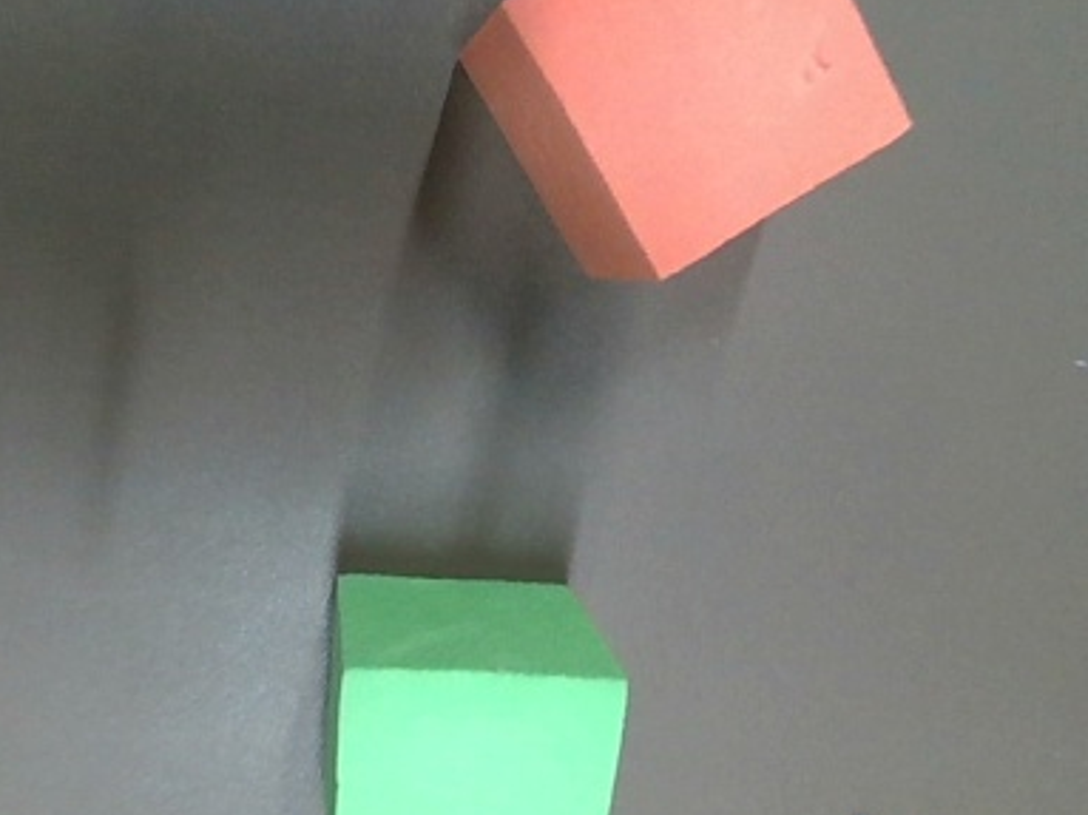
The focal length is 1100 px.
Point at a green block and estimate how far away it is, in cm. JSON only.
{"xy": [475, 714], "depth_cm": 23.2}
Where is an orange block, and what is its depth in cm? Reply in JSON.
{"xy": [688, 75], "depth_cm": 21.1}
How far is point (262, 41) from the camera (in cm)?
25.7
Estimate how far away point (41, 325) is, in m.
0.265
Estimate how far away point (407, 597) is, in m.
0.268
